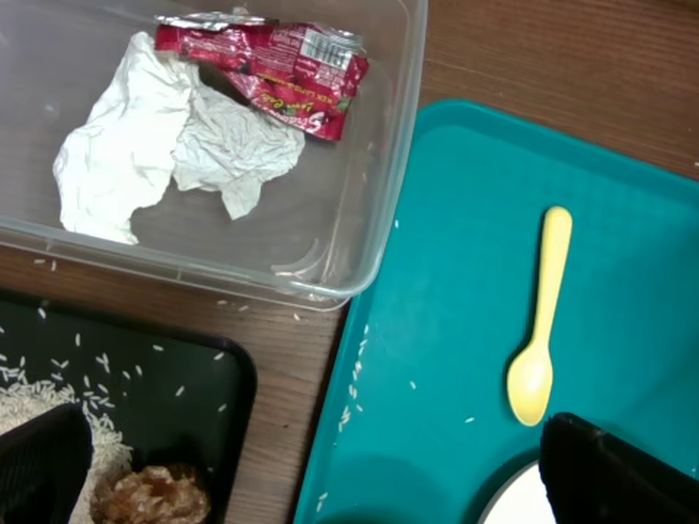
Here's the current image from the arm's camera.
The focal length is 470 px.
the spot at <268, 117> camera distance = 32 cm
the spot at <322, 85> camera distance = 32 cm
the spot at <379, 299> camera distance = 34 cm
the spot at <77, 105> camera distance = 31 cm
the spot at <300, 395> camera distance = 32 cm
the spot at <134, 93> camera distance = 28 cm
